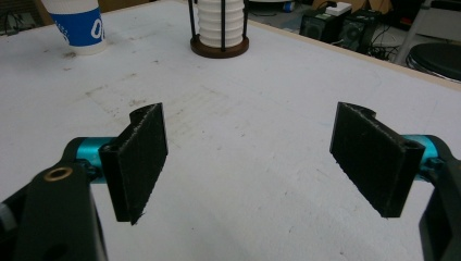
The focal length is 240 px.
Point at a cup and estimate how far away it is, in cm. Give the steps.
Position in the image: (75, 25)
Edges: (58, 29), (101, 20)
Apparent size = sqrt((101 - 58)^2 + (29 - 20)^2) = 44 px
Physical size: about 6.7 cm
Depth = focal length * physical size / apparent size = 240 * 6.7 / 44 = 36.5 cm
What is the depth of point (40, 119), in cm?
28.0
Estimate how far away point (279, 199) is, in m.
0.20
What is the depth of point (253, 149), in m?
0.24
